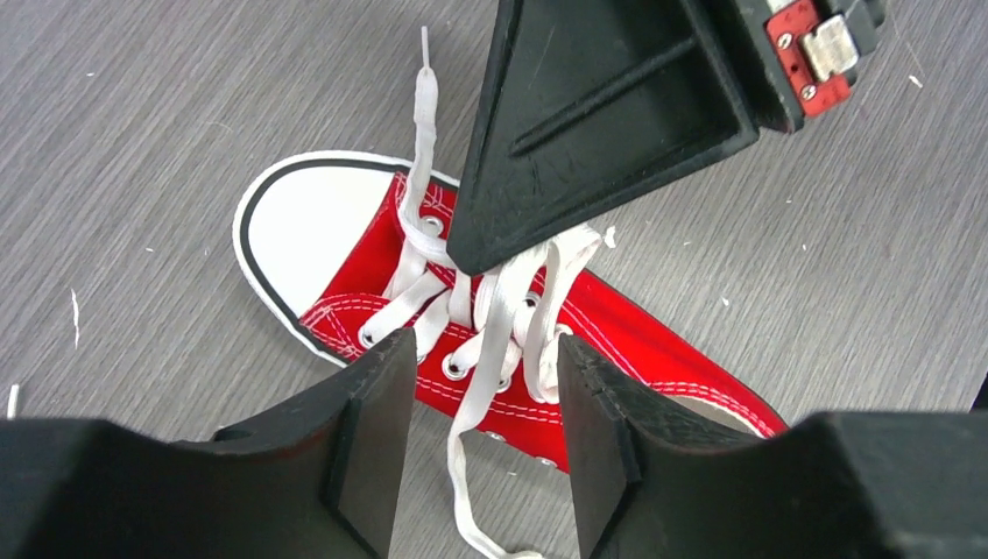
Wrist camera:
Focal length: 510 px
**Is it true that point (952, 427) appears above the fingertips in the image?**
No.

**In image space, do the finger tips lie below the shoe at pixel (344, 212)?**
Yes.

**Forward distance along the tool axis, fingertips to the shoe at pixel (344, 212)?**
That'd be 2.3 inches.

